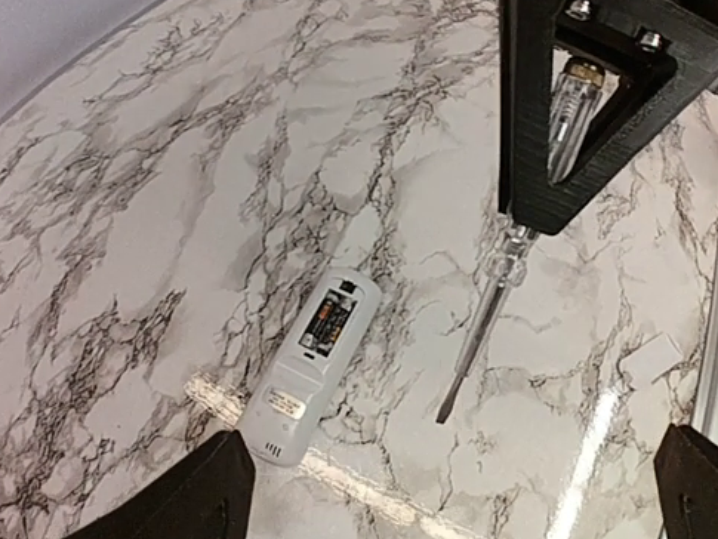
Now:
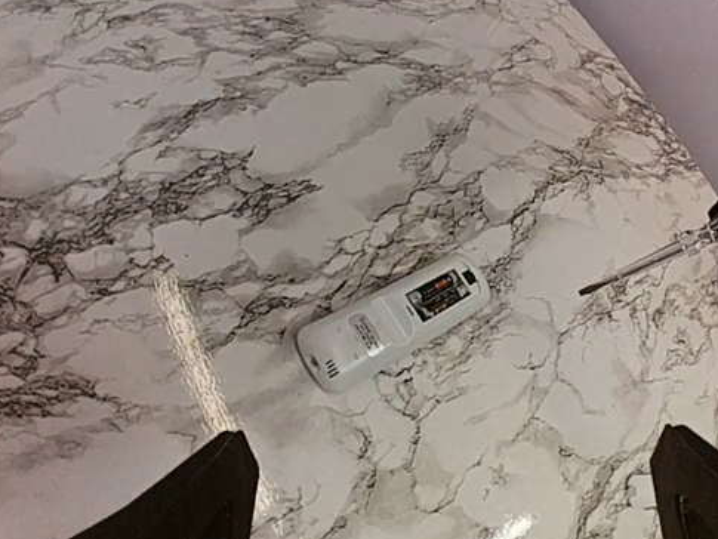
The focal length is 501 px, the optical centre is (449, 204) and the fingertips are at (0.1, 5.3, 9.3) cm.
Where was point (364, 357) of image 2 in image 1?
[294, 423]
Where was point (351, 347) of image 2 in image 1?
[277, 422]
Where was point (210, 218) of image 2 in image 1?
[117, 382]
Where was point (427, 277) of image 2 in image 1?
[310, 313]
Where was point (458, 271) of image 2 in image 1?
[335, 288]
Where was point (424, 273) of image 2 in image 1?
[307, 309]
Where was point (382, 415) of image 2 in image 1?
[345, 455]
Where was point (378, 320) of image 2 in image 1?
[286, 383]
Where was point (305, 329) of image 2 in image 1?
[236, 427]
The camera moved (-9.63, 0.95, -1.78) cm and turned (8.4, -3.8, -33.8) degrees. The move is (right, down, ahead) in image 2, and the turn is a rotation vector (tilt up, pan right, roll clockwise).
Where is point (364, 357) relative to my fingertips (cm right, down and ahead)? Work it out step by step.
In image 1: (294, 423)
Lens distortion: too large to triangulate
Depth by eye ≈ 28.0 cm
Right of the camera ≈ -4.9 cm
Down from the camera ≈ 8.9 cm
Offset = (right, down, depth) − fingertips = (-4.9, 8.9, 28.0) − (0.1, 5.3, 9.3) = (-5.0, 3.6, 18.7) cm
If I closed now, would that point be between the fingertips? no
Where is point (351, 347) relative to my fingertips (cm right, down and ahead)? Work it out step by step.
In image 1: (277, 422)
Lens distortion: too large to triangulate
Depth by eye ≈ 27.9 cm
Right of the camera ≈ -5.7 cm
Down from the camera ≈ 8.3 cm
Offset = (right, down, depth) − fingertips = (-5.7, 8.3, 27.9) − (0.1, 5.3, 9.3) = (-5.8, 3.0, 18.6) cm
If I closed now, would that point be between the fingertips? no
